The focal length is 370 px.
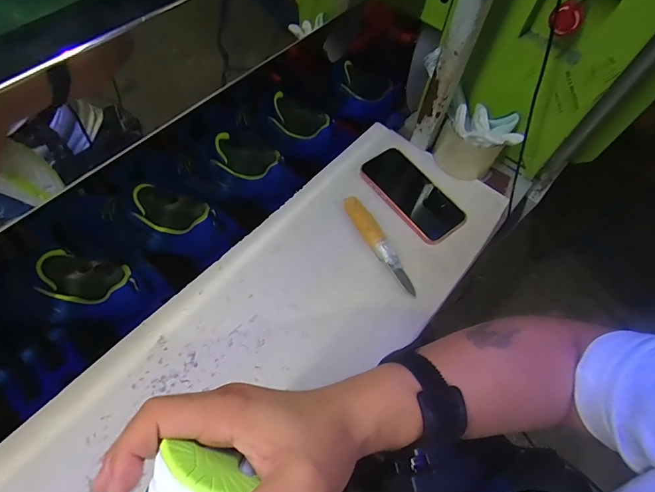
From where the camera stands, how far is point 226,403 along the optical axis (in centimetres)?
21.1

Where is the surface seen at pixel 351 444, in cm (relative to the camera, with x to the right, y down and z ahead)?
(1.4, 11.6, 21.9)

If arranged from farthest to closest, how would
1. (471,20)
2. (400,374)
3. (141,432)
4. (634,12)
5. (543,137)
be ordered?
1. (543,137)
2. (471,20)
3. (634,12)
4. (400,374)
5. (141,432)

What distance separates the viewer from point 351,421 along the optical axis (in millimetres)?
228

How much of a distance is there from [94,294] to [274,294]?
0.23 metres

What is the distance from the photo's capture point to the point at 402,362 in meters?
0.28

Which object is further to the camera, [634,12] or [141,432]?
[634,12]

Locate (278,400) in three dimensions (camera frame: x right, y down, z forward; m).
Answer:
(-0.029, 0.093, 0.224)

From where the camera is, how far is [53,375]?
0.49 meters

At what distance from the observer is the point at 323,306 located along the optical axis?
486 millimetres

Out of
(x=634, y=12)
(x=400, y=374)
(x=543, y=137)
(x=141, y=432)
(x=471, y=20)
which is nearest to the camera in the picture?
(x=141, y=432)

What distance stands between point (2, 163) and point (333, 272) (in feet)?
1.32

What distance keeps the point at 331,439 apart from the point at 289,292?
297mm

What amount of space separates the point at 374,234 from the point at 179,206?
0.907 feet

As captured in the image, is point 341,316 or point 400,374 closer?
point 400,374

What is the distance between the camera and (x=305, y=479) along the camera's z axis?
0.18 m

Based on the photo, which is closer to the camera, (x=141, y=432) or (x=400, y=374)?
(x=141, y=432)

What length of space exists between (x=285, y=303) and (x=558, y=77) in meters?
0.47

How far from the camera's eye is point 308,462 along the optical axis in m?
0.19

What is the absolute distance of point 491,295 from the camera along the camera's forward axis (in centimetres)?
143.2

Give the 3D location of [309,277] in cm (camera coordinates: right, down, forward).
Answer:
(-2.5, 4.3, 50.9)

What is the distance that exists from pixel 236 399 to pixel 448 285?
35.0 cm

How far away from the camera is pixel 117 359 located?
439 millimetres
